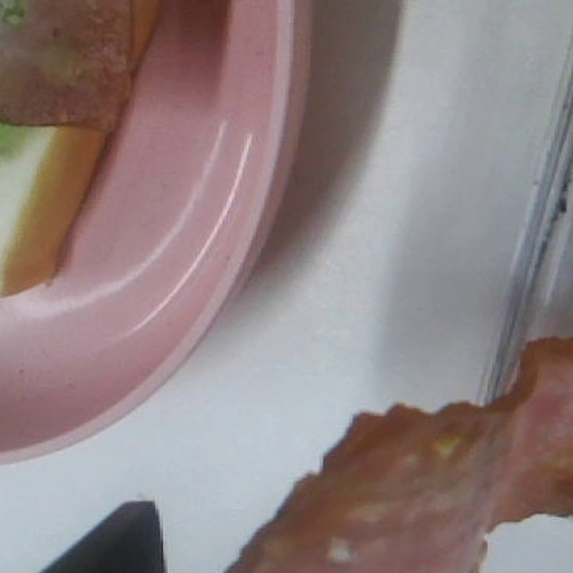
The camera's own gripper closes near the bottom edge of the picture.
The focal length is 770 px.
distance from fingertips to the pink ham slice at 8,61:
0.112 metres
